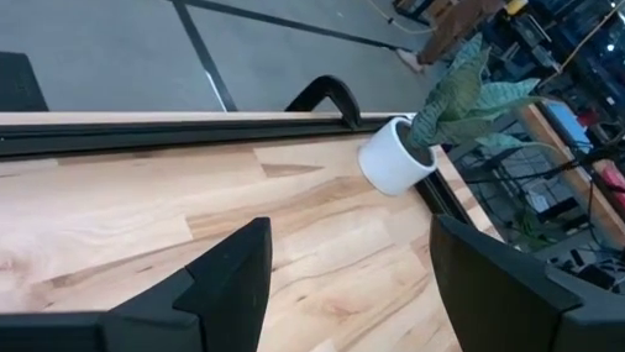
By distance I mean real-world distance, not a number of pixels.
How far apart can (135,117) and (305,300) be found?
0.807 ft

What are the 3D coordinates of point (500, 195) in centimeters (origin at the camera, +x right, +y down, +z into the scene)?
(148.8, 15.5, 314.9)

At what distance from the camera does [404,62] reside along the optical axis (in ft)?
12.779

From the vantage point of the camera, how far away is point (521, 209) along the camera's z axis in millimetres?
3138

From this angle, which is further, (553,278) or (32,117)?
(32,117)

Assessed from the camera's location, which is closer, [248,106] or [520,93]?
[520,93]

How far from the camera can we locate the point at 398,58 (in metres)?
3.825

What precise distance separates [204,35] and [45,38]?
2.613 feet

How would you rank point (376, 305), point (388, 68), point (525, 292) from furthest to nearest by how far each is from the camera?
1. point (388, 68)
2. point (376, 305)
3. point (525, 292)

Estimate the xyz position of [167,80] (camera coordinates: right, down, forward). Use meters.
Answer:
(-0.639, -0.419, 1.746)

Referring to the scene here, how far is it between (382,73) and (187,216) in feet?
10.535

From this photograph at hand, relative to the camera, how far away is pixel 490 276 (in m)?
0.076

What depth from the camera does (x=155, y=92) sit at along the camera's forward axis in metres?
1.668

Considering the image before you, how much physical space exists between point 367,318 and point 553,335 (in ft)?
1.345

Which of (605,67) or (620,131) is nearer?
(620,131)

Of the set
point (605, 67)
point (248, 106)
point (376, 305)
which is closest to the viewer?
point (376, 305)

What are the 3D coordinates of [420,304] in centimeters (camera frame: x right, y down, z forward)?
(13.9, 16.5, 51.7)

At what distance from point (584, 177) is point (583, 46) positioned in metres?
3.184

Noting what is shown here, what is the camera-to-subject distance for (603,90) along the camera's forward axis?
13.268 feet

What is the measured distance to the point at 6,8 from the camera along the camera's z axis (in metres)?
1.437

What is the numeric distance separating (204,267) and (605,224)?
209.5cm

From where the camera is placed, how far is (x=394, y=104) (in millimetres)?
3173

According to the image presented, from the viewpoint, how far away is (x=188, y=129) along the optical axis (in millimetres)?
415
